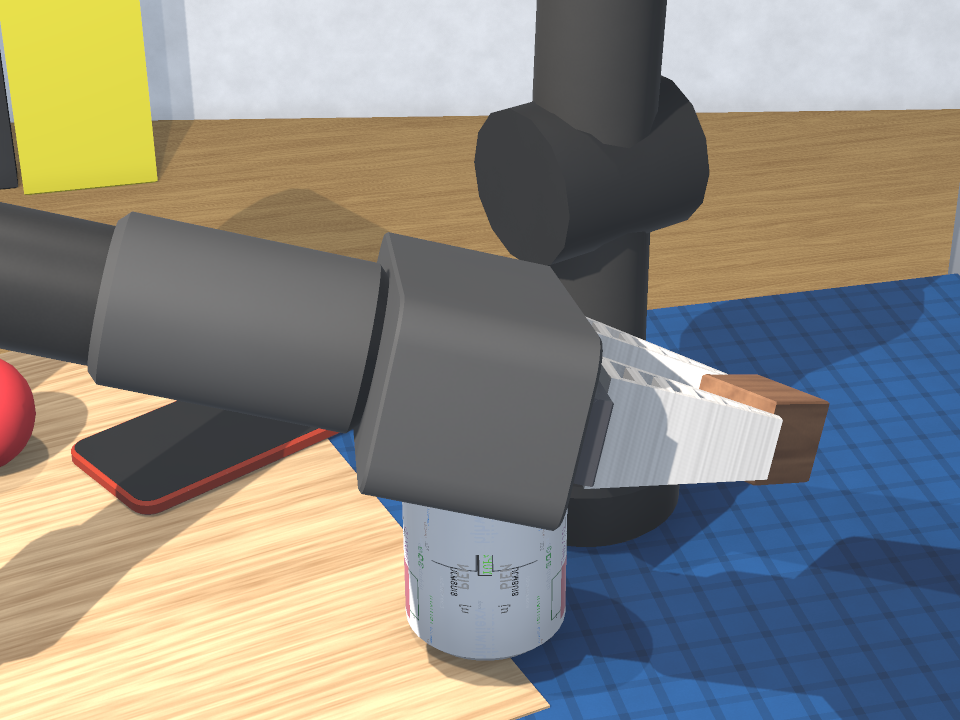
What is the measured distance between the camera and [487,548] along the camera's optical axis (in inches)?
32.03

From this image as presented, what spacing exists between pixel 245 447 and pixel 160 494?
0.057m

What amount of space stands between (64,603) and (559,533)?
23.8cm

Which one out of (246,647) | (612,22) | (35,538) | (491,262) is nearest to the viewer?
(491,262)

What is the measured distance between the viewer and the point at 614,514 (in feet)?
3.004

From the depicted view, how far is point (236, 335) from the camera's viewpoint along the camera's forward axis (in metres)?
0.512

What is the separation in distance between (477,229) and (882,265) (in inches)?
24.67

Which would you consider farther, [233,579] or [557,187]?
[233,579]

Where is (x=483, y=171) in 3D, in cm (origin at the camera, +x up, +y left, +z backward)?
(8.7, -0.2, -87.8)

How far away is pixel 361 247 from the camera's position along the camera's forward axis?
2953mm

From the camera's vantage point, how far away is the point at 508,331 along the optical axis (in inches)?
19.02

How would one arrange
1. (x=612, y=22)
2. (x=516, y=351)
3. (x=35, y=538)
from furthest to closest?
(x=35, y=538)
(x=612, y=22)
(x=516, y=351)

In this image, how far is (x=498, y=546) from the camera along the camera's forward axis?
0.814 m

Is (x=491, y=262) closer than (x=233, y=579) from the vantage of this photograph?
Yes

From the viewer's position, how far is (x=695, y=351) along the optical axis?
1.093 meters

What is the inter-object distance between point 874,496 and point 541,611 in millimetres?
215

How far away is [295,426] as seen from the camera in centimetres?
100.8

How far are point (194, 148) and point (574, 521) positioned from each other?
2.469 m

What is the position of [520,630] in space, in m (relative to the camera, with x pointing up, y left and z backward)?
(-0.119, -0.018, -0.840)

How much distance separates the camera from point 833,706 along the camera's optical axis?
82.5 cm

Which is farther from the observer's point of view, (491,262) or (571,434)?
(491,262)

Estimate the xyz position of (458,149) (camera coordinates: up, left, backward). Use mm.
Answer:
(361, 37, -3275)

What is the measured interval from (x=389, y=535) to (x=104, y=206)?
224.9cm
